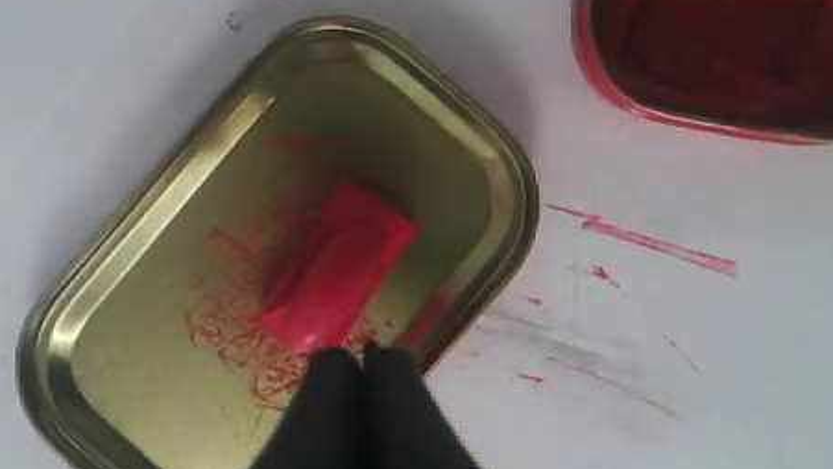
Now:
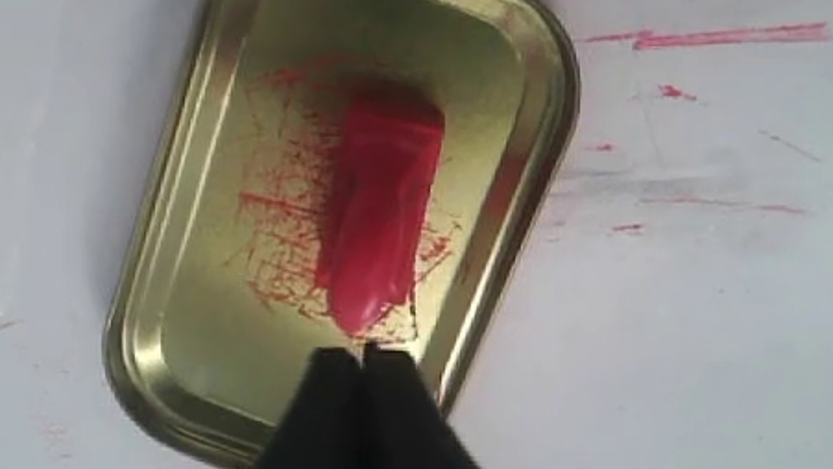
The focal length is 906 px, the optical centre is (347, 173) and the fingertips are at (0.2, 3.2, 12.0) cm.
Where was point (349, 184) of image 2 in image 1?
[325, 238]
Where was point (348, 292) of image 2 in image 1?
[298, 326]
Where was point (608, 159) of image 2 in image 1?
[533, 312]
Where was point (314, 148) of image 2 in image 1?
[293, 212]
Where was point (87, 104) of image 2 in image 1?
[115, 99]
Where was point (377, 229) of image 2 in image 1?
[339, 283]
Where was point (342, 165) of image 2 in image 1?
[318, 227]
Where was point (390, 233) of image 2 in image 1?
[347, 293]
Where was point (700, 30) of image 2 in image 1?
[639, 231]
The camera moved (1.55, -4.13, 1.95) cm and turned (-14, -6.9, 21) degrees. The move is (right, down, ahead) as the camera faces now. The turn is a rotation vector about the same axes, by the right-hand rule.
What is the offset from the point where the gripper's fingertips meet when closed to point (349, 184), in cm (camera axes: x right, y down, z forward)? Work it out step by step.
Match in image 1: (325, 238)
Lens distortion: small
Corrected for the turn = (325, 238) rotated by (14, 6.9, -21) degrees = (417, 3)
Shift in y = 3 − 184 = -181 px
Pixels from centre = 3 − 173 = -170 px
Depth = (focal length × move down − pixels from centre × move ahead) ÷ shift = (906 × (-4.13) − (-170) × 1.95) ÷ (-181) = (-3741.78 − (-331.5)) ÷ (-181) = -3410.28 ÷ (-181) = 18.8 cm
Right of the camera = (x − centre x) × depth ÷ focal length = (349 − 347) × 18.8 ÷ 906 = 0.0 cm
Down from the camera = (y − centre y) × depth ÷ focal length = (184 − 173) × 18.8 ÷ 906 = 0.2 cm
Offset = (right, down, depth) − fingertips = (0.0, 0.2, 18.8) − (0.2, 3.2, 12.0) = (-0.2, -3.0, 6.8) cm
Would the fingertips close on that exact spot? no
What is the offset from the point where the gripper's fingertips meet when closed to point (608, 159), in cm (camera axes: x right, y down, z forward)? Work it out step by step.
Match in image 1: (533, 312)
Lens distortion: small
Corrected for the turn = (533, 312) rotated by (14, 6.9, -21) degrees = (647, -4)
Shift in y = -4 − 159 = -163 px
Pixels from centre = -4 − 173 = -177 px
Depth = (focal length × move down − pixels from centre × move ahead) ÷ shift = (906 × (-4.13) − (-177) × 1.95) ÷ (-163) = (-3741.78 − (-345.15)) ÷ (-163) = -3396.63 ÷ (-163) = 20.8 cm
Right of the camera = (x − centre x) × depth ÷ focal length = (608 − 347) × 20.8 ÷ 906 = 6.0 cm
Down from the camera = (y − centre y) × depth ÷ focal length = (159 − 173) × 20.8 ÷ 906 = -0.3 cm
Offset = (right, down, depth) − fingertips = (6.0, -0.3, 20.8) − (0.2, 3.2, 12.0) = (5.8, -3.5, 8.8) cm
Would the fingertips close on that exact spot? no
